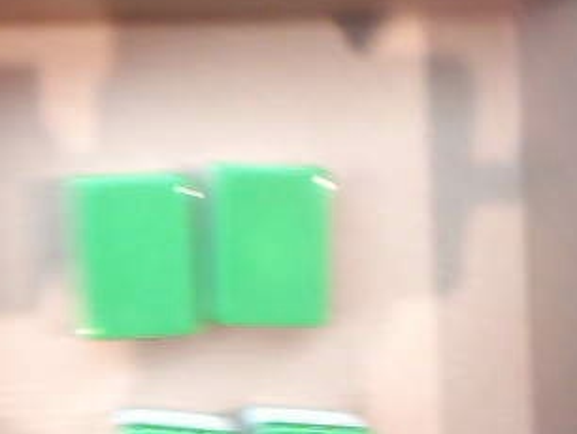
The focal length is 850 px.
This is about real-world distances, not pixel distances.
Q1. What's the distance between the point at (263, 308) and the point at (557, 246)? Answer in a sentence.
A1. The straight-line distance between the point at (263, 308) and the point at (557, 246) is 3.5 inches.

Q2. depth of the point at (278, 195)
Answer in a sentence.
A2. From where the picture was taken, the point at (278, 195) is about 9.3 inches away.

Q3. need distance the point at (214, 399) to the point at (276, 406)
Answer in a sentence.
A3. The point at (214, 399) and the point at (276, 406) are 0.8 inches apart.

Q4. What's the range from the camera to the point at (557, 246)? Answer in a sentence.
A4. In camera coordinates, the point at (557, 246) has a depth of 10.2 inches.

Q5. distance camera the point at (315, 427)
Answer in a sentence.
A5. The camera sees the point at (315, 427) at a depth of 9.7 inches.

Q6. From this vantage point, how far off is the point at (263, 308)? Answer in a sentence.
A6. The estimated depth of the point at (263, 308) from the camera is 9.3 inches.

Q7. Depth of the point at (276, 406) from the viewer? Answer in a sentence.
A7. The picture puts the point at (276, 406) at a depth of 10.3 inches.

